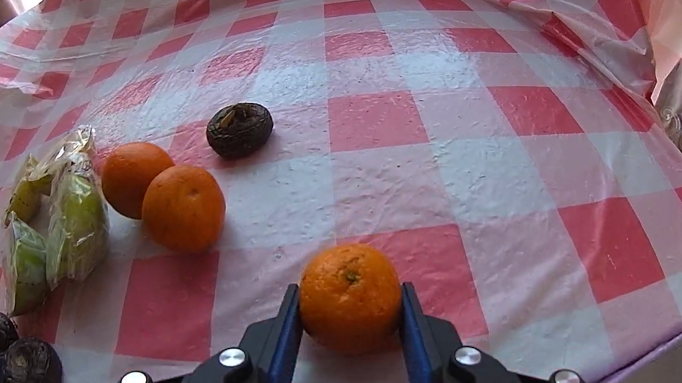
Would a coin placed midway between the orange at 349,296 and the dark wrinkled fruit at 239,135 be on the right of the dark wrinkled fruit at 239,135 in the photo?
yes
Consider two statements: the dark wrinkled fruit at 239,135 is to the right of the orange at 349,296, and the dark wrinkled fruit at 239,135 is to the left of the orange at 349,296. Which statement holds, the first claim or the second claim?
the second claim
